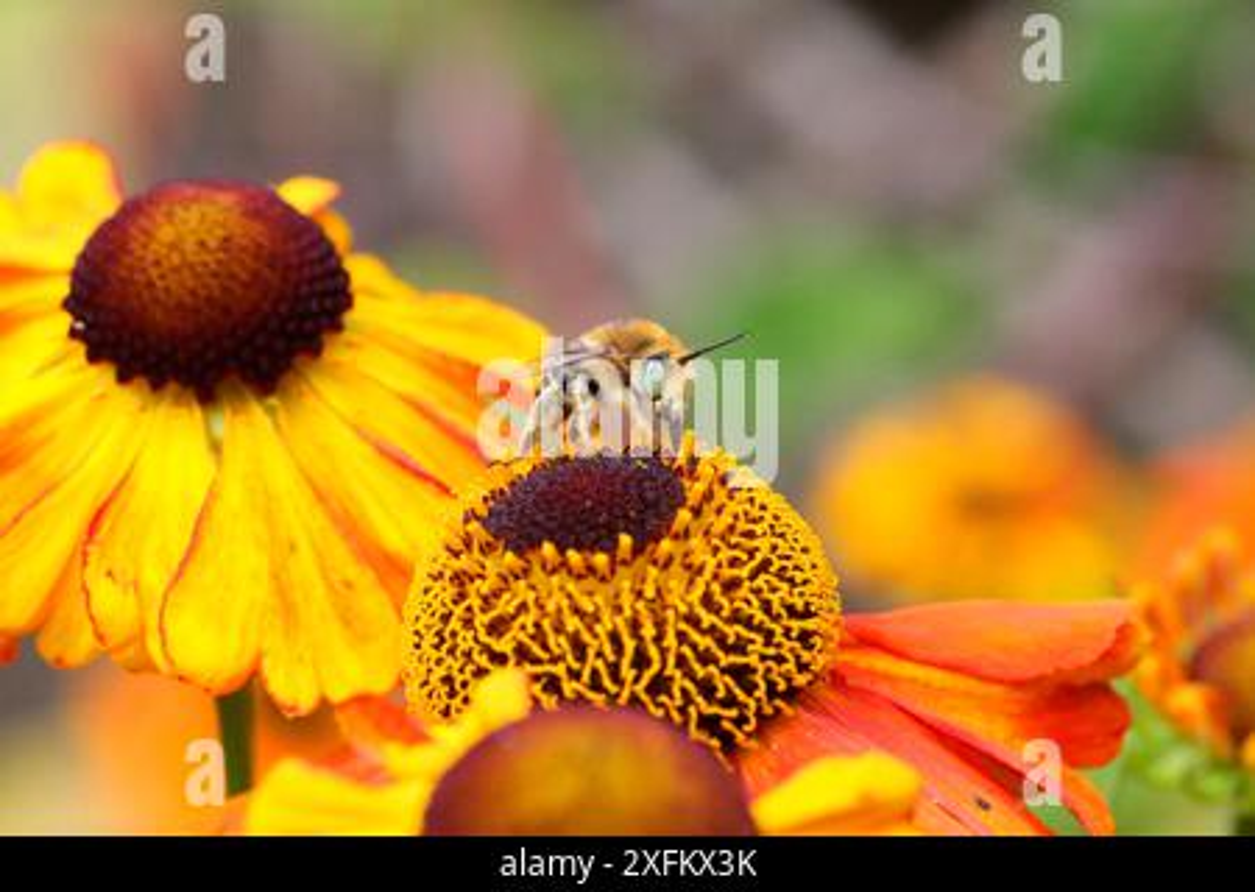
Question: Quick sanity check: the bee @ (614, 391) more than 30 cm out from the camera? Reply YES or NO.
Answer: NO.

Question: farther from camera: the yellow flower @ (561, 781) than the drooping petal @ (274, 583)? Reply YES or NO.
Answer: NO.

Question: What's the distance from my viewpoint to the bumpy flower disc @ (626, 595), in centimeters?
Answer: Close to 17.4 cm.

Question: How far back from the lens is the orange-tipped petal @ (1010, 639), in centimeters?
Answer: Somewhere near 18.1 cm.

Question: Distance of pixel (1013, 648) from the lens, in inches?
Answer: It's about 7.1 in away.

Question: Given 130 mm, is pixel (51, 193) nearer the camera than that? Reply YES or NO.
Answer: NO.

